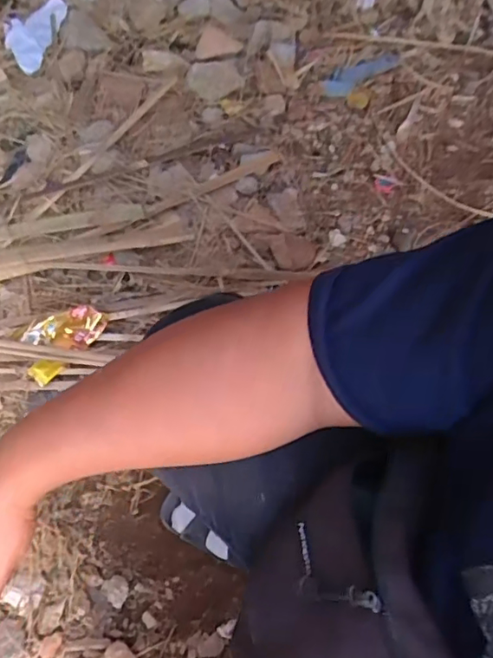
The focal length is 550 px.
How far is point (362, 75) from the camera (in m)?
1.099
